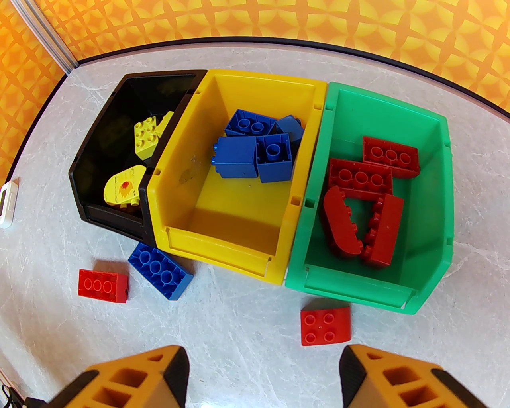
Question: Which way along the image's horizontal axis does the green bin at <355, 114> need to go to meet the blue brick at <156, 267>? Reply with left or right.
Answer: left

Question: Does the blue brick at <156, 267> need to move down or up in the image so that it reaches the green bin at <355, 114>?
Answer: up

